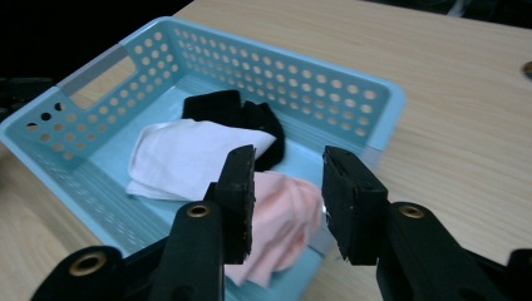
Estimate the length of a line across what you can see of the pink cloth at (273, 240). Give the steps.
Physical span ≈ 9.0 cm
Edges: (259, 284), (293, 179)
Span in pixels = √((293 − 259)² + (284 − 179)²) = 110 px
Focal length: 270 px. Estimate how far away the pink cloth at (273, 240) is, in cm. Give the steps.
Depth = focal length × physical span ÷ span in pixels = 270 × 9.0 ÷ 110 = 22.1 cm
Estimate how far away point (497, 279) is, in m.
0.058
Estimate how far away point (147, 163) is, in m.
0.272
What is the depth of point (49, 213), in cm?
28.3
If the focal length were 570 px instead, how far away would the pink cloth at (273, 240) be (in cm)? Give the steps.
Depth = focal length × physical span ÷ span in pixels = 570 × 9.0 ÷ 110 = 46.6 cm
